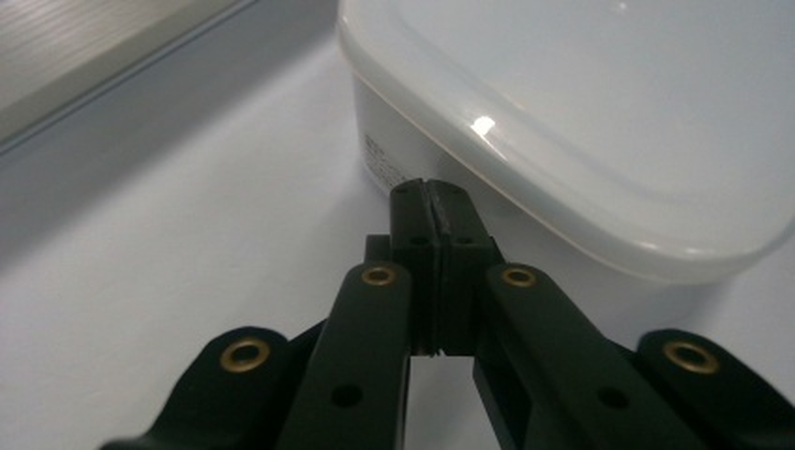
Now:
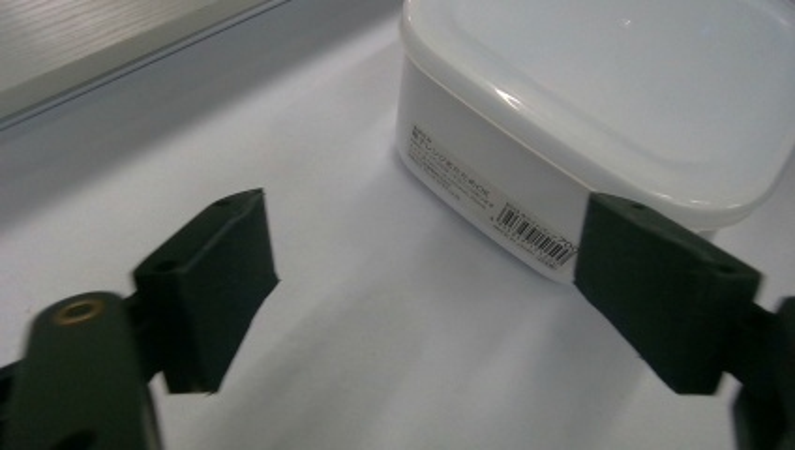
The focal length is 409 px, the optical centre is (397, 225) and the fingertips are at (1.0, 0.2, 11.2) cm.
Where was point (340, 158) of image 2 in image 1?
[308, 177]
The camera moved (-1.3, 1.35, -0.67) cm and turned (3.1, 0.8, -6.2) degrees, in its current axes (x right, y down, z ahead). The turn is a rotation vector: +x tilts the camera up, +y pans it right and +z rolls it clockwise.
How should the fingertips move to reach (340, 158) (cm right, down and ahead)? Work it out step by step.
Match in image 1: (308, 177)
Lens distortion: small
Corrected for the turn = (308, 177) rotated by (-3.1, -0.8, 6.2) degrees = (307, 190)
Parallax in x = 307 − 340 = -33 px
Pixels from centre = 307 − 397 = -90 px
Depth = (focal length × move right − pixels from centre × move ahead) / parallax = (409 × (-1.3) − (-90) × (-0.67)) / (-33) = (-531.7 − 60.3) / (-33) = -592 / (-33) = 17.9 cm
Right of the camera = (x − centre x) × depth / focal length = (340 − 397) × 17.9 / 409 = -2.5 cm
Down from the camera = (y − centre y) × depth / focal length = (158 − 225) × 17.9 / 409 = -2.9 cm
From the fingertips = (right, down, depth) − fingertips = (-2.5, -2.9, 17.9) − (1.0, 0.2, 11.2) = (-3.5, -3.1, 6.7) cm
Between the fingers? no
